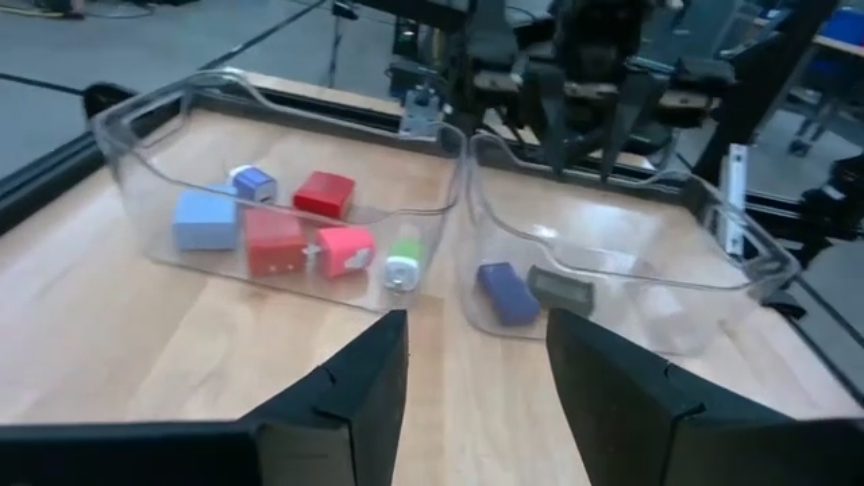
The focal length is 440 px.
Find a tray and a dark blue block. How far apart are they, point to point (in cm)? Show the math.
Tray: pixel (238, 211), depth ~ 29.6 cm
Dark blue block: pixel (515, 303), depth ~ 35.0 cm
Gap across the image ~ 20.9 cm
Depth gap = 35.0 - 29.6 = 5.4 cm
Distance = sqrt(gap across the image**2 + depth gap**2) = sqrt(20.9**2 + 5.4**2) = 21.6 cm
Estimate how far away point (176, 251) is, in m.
0.33
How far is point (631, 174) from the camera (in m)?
0.66
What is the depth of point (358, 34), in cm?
402.6
